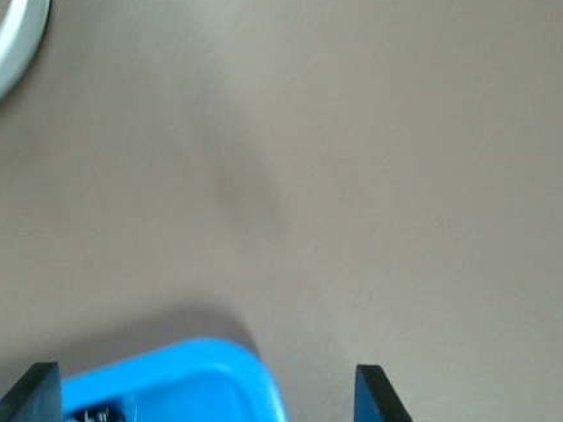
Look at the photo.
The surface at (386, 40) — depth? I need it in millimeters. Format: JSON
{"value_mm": 273}
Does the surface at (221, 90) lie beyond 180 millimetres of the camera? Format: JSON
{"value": true}
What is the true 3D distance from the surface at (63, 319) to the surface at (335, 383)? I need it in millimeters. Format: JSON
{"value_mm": 150}
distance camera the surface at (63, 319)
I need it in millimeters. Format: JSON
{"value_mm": 260}
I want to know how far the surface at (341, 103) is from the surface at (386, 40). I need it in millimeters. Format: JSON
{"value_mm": 42}
